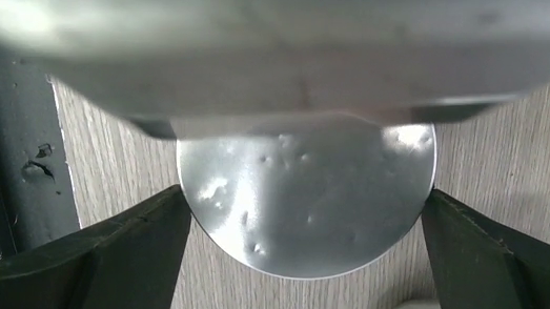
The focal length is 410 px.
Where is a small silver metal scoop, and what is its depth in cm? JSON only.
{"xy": [309, 202], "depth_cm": 13.4}
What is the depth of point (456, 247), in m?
0.113
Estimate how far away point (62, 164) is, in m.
0.216
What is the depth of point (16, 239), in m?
0.227
